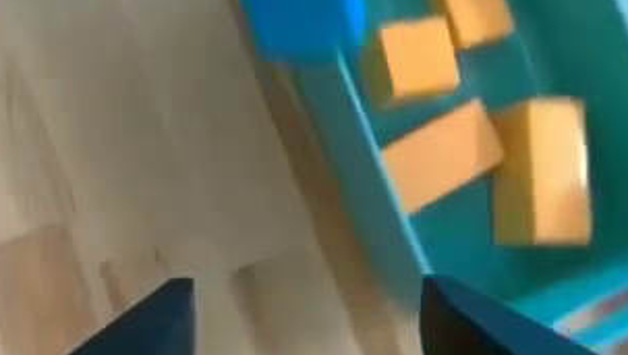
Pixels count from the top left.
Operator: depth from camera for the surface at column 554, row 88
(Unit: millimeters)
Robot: 335 millimeters
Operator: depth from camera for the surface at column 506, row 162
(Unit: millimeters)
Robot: 310 millimeters
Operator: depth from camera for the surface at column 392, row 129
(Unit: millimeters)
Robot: 310 millimeters
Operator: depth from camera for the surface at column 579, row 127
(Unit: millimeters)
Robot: 305 millimeters
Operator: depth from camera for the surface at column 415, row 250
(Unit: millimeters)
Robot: 224 millimeters
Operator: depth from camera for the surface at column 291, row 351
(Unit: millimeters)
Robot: 286 millimeters
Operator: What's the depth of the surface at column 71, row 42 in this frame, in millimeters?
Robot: 272 millimeters
